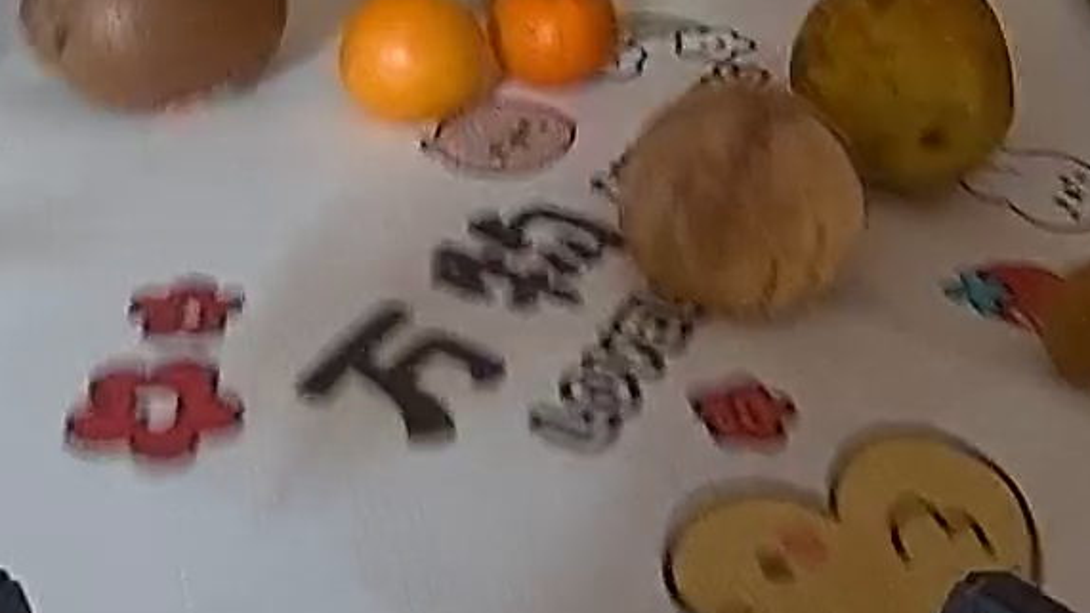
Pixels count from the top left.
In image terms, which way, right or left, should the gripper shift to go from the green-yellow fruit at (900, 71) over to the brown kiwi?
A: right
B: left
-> B: left
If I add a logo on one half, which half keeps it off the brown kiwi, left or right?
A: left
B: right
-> B: right
